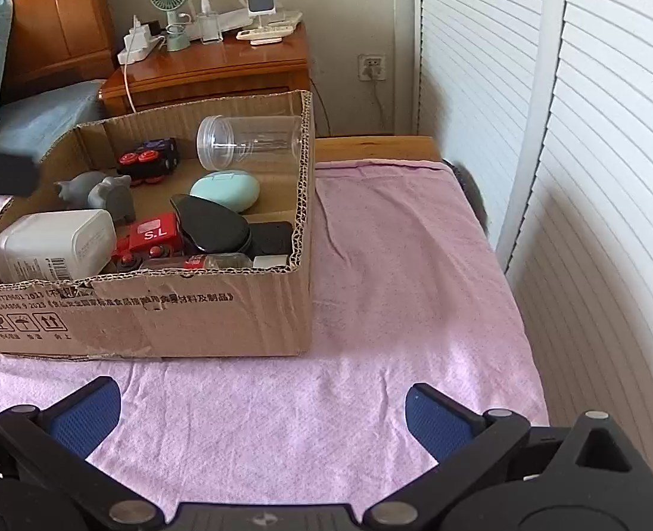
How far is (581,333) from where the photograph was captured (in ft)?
1.543

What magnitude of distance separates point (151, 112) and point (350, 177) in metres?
0.204

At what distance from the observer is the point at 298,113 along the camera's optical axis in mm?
403

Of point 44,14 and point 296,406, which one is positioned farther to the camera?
point 44,14

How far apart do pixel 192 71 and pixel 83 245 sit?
70.9 centimetres

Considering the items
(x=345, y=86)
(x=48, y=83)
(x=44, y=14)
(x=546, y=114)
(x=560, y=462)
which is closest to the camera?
(x=560, y=462)

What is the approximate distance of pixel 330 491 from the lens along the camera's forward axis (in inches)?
8.19

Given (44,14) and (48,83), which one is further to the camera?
(48,83)

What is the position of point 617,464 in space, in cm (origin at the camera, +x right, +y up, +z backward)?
(6.0, -3.8, -6.8)

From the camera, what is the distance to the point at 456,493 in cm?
6.2

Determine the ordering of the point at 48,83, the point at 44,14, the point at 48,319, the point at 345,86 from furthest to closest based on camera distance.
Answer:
the point at 345,86
the point at 48,83
the point at 44,14
the point at 48,319

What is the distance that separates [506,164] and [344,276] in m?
0.552

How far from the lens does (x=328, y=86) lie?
1.290 m

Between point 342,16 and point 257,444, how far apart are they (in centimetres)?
123.0

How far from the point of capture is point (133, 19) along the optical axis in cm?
92.7

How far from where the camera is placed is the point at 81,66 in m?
0.941

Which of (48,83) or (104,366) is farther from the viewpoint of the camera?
(48,83)

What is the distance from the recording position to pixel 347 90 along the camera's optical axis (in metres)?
1.306

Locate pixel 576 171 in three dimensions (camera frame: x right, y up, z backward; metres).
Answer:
(0.301, 0.111, -0.461)

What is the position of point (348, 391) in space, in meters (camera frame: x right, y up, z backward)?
(0.014, -0.073, -0.251)

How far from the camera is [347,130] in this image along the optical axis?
1.402m

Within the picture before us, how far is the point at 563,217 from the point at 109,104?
921mm

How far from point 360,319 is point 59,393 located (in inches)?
8.21
